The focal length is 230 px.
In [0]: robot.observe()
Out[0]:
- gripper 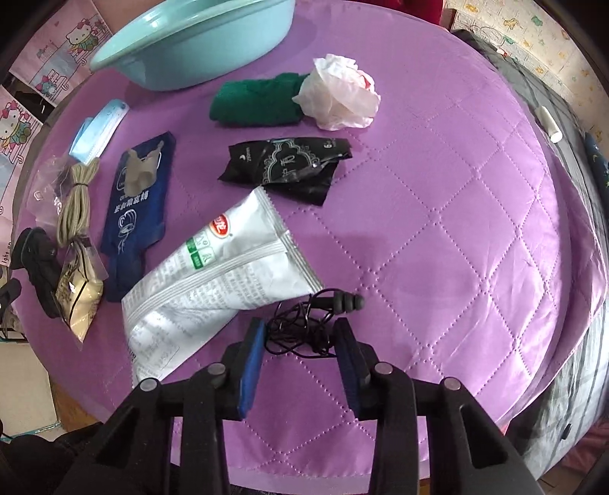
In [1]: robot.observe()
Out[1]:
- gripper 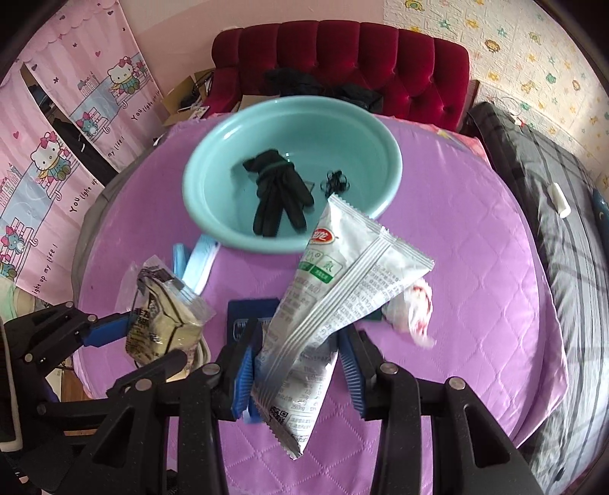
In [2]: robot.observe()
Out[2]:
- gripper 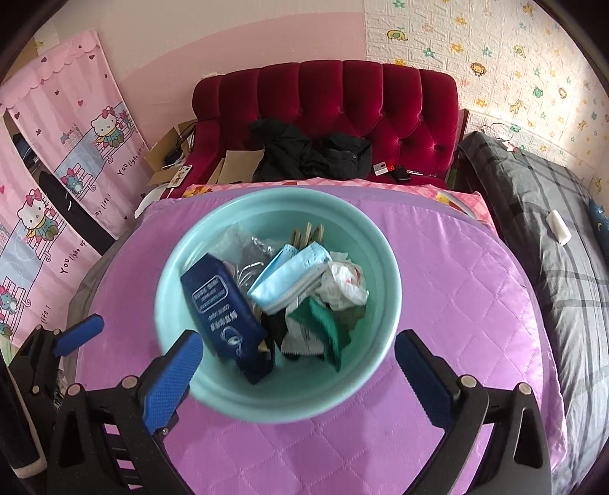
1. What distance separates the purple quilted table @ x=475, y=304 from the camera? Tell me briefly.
Roughly 26.2cm.
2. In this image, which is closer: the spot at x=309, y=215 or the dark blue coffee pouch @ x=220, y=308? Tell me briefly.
the dark blue coffee pouch @ x=220, y=308
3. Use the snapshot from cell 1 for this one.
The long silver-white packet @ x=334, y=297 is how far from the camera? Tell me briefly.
Looks like 9.8cm.
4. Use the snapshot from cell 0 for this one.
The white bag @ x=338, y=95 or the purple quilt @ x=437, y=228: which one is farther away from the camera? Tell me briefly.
I think the purple quilt.
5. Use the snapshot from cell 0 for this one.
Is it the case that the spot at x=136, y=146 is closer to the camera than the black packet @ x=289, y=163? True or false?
false
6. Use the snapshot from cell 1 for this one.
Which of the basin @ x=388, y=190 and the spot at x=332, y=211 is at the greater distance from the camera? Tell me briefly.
the basin @ x=388, y=190
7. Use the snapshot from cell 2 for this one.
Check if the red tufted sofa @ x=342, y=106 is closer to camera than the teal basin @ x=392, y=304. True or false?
false
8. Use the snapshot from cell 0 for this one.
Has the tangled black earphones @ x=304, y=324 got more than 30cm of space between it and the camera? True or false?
false
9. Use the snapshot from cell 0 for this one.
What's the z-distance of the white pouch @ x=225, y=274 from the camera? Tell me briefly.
About 10.9cm from the camera.
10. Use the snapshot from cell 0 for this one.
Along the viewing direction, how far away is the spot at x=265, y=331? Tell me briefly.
Maybe 11.6cm.
